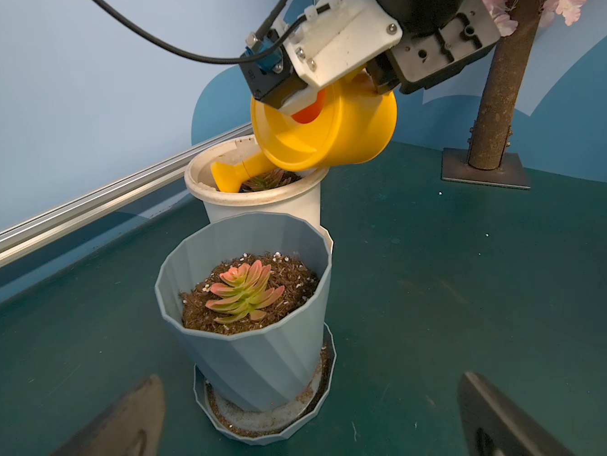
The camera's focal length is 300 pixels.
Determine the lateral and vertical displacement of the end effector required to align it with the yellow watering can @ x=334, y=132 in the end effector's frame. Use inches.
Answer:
Right 0.7 inches / up 1.2 inches.
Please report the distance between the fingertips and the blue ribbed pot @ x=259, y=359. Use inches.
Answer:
4.6 inches.
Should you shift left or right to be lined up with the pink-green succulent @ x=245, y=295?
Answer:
Left.
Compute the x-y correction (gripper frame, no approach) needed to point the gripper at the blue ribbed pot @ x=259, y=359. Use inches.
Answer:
Left 1.3 inches / down 3.3 inches.
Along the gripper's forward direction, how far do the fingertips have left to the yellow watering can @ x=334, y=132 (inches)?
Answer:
6.5 inches.
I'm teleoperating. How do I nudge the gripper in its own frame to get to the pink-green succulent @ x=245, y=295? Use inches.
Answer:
Left 2.1 inches / down 3.4 inches / forward 5.1 inches.
